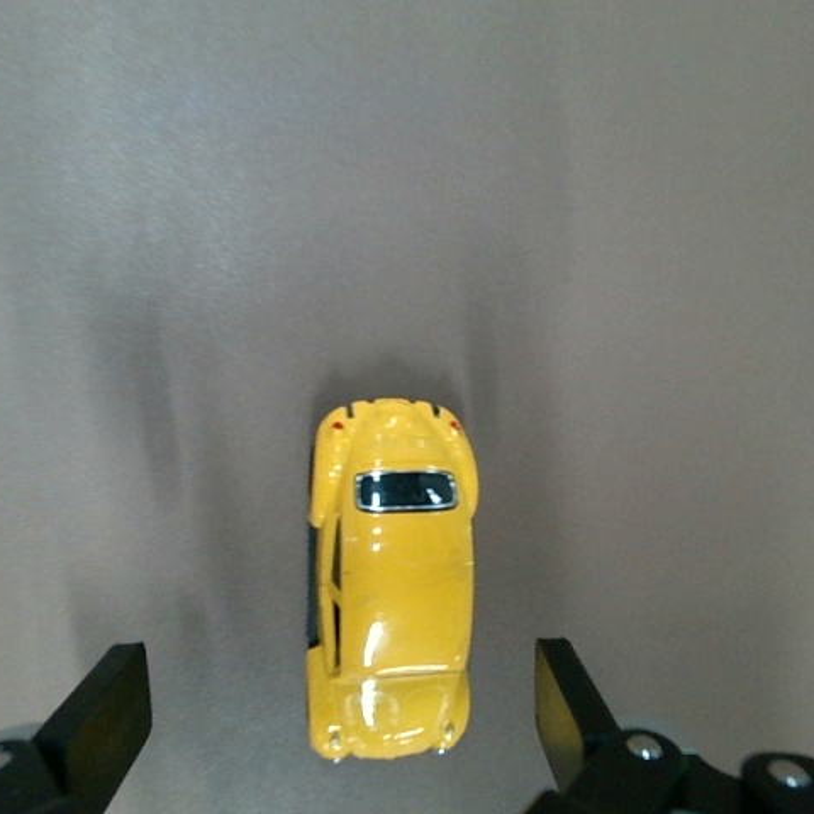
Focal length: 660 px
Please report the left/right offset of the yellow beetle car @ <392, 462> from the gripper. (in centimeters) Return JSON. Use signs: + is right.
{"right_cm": 1.2}
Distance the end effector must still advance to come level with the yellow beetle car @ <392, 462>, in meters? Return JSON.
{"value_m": 0.018}
